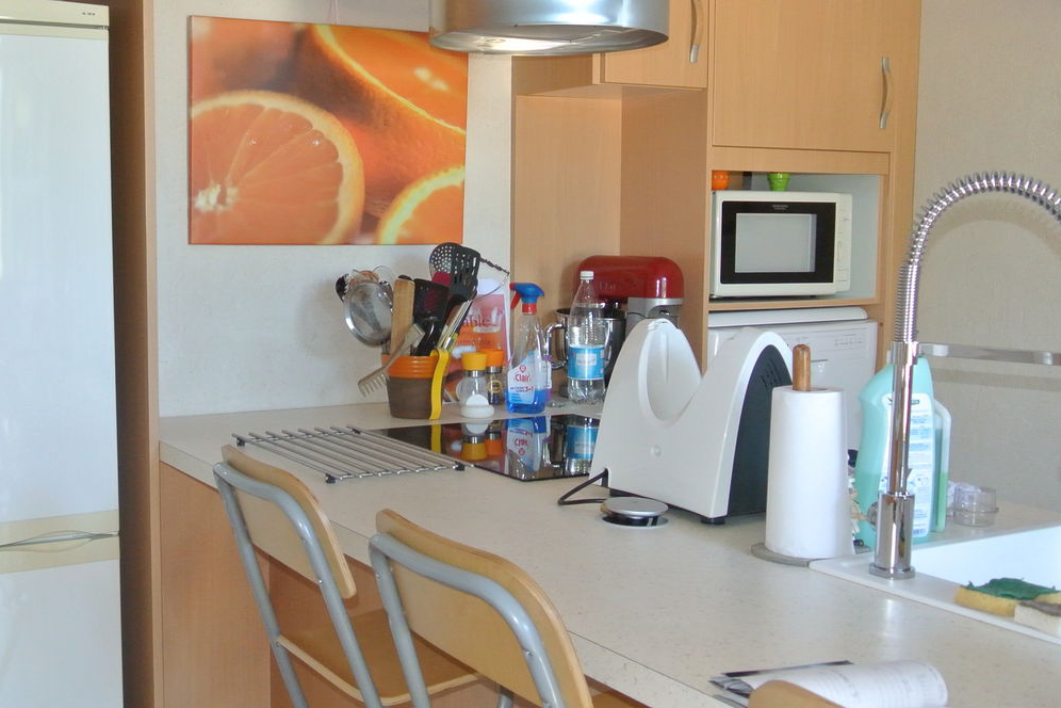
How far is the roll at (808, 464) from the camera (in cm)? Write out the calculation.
Edge pixels: (808, 390), (806, 561)
Real size ~ 21.5 cm
Size in pixels = sqrt((808 - 806)**2 + (561 - 390)**2) = 171 px
Focal length ~ 1280 px
Depth = focal length * real size / size in pixels = 1280 * 21.5 / 171 = 160.9 cm
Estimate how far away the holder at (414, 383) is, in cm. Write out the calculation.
Edge pixels: (412, 355), (412, 420)
Real size ~ 14.4 cm
Size in pixels = 420 - 355 = 65 px
Depth = focal length * real size / size in pixels = 1280 * 14.4 / 65 = 283.6 cm
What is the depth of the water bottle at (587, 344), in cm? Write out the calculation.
Edge pixels: (587, 269), (587, 403)
Real size ~ 32.2 cm
Size in pixels = 403 - 269 = 134 px
Depth = focal length * real size / size in pixels = 1280 * 32.2 / 134 = 307.6 cm
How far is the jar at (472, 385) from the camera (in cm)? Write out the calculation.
Edge pixels: (470, 351), (477, 419)
Real size ~ 15.2 cm
Size in pixels = sqrt((477 - 470)**2 + (419 - 351)**2) = 68 px
Depth = focal length * real size / size in pixels = 1280 * 15.2 / 68 = 286.1 cm
